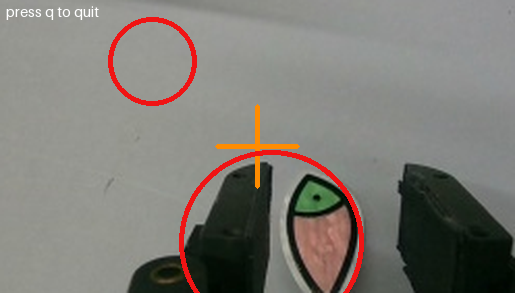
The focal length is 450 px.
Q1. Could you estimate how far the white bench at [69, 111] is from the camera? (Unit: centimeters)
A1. about 18.7 cm

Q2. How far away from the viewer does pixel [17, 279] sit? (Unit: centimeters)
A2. about 16.3 cm

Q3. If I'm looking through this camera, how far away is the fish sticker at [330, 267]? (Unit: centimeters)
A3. about 12.4 cm

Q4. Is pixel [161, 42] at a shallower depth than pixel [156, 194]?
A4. no

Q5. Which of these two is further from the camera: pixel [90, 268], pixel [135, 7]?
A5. pixel [135, 7]

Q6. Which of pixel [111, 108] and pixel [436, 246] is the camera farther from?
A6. pixel [111, 108]

